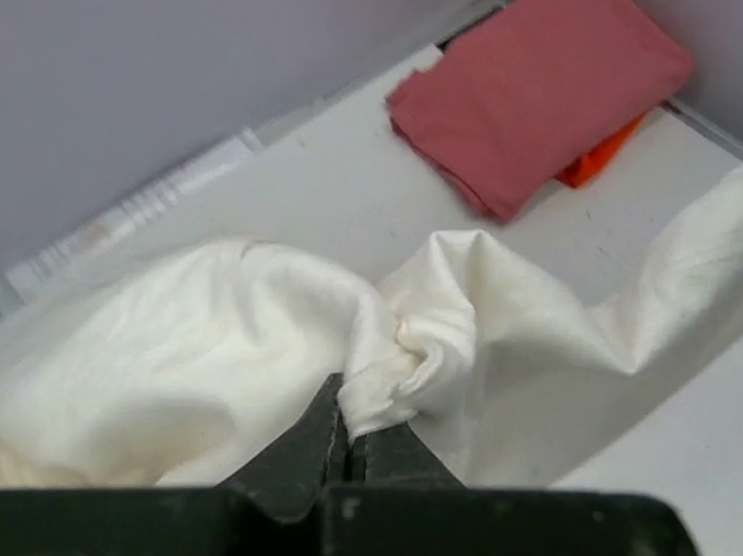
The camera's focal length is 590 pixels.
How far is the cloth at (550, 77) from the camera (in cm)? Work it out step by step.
Actual span ≈ 26.7 cm
Endpoints: (435, 166), (638, 10)
Apparent span = sqrt((638 - 435)^2 + (166 - 10)^2) = 256 px
Depth = focal length * actual span / apparent span = 590 * 26.7 / 256 = 61.5 cm
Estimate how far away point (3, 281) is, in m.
0.596
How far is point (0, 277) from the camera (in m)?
0.597
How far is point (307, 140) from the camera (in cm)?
64.5
